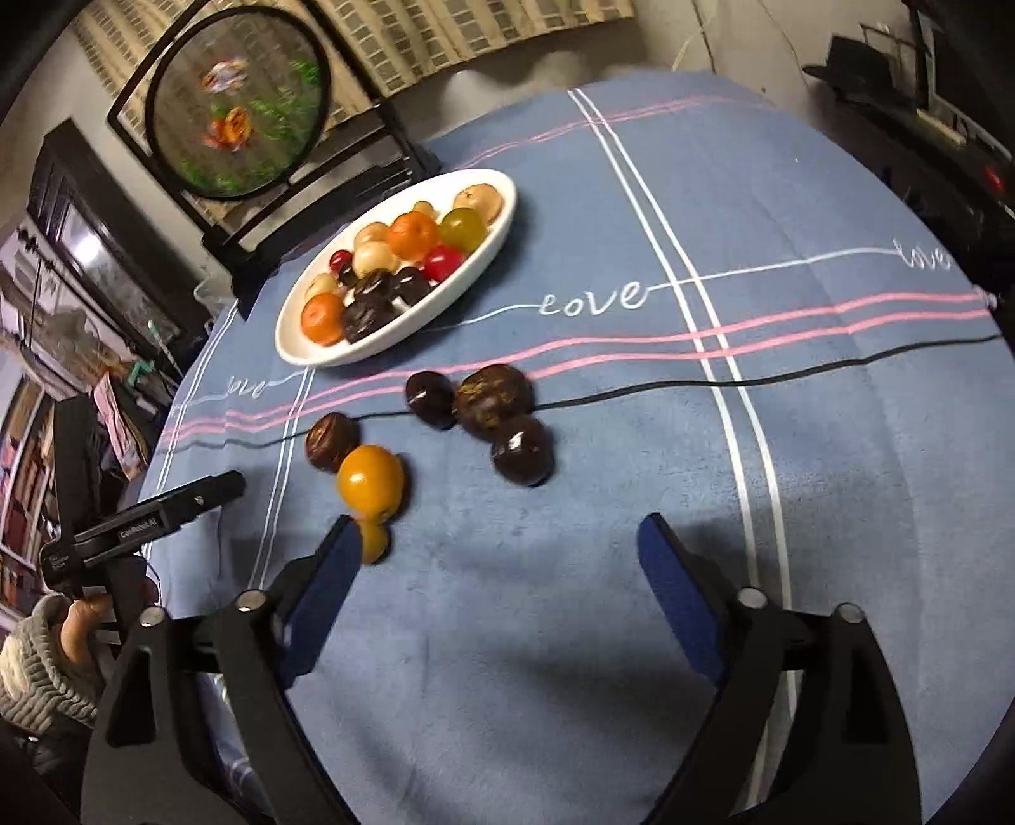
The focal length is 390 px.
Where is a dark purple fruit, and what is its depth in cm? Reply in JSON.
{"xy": [523, 445], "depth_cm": 17.4}
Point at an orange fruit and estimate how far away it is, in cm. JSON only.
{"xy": [413, 233], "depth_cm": 29.3}
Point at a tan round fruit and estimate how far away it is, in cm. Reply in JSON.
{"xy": [484, 198], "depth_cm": 29.1}
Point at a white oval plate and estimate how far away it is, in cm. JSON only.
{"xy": [438, 190], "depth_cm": 35.9}
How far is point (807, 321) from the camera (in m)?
0.151
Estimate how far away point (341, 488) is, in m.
0.198
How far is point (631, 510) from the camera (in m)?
0.157
